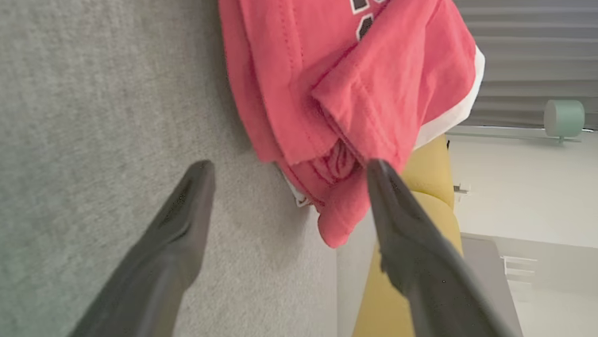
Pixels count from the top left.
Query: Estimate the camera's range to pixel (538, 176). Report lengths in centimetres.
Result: 253.5cm
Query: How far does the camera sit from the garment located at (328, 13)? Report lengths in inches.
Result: 5.0in
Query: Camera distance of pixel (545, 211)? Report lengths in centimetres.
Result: 212.6cm
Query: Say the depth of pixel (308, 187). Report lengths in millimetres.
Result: 201mm
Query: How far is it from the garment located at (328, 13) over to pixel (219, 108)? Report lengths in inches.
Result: 2.4in
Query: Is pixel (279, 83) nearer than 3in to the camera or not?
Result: nope
